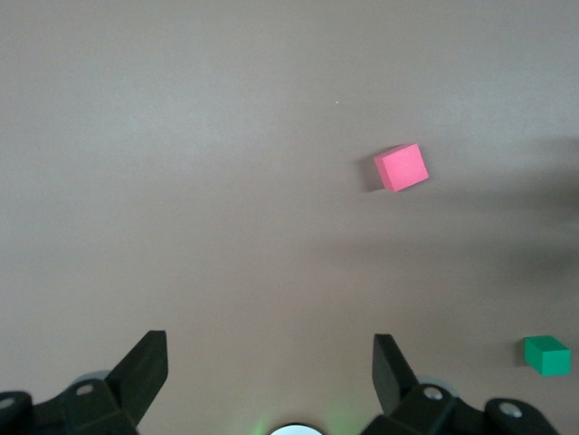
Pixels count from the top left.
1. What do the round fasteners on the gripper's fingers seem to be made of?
They seem to be made of metal.
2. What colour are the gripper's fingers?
The gripper's fingers are black.
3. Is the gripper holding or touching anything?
No, the gripper's jaws are open and it isn't holding anything.
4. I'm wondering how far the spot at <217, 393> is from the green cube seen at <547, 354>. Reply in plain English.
0.627 meters or so.
